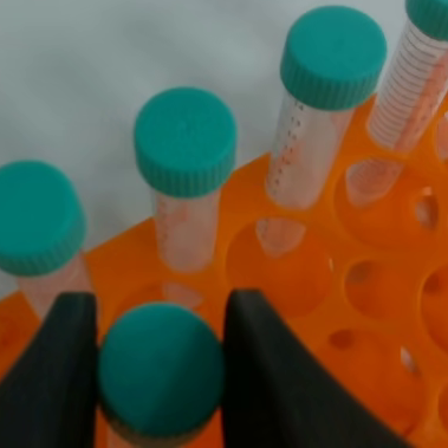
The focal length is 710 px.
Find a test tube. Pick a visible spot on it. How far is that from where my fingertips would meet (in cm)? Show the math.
Where the fingertips would meet: at (162, 343), depth ≈ 12.4 cm
Test tube: at (161, 371), depth ≈ 10.6 cm
Ahead = object depth - fingertip depth = 10.6 - 12.4 = -1.8 cm
Right of the fingertips ≈ -0.1 cm
Down from the fingertips ≈ 0.0 cm
Distance = √(ahead² + right² + down²) = √((-1.8)² + (-0.1)² + 0.0²) = 1.8 cm
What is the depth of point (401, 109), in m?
0.195
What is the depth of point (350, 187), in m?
0.235
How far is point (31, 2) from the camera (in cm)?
32.3
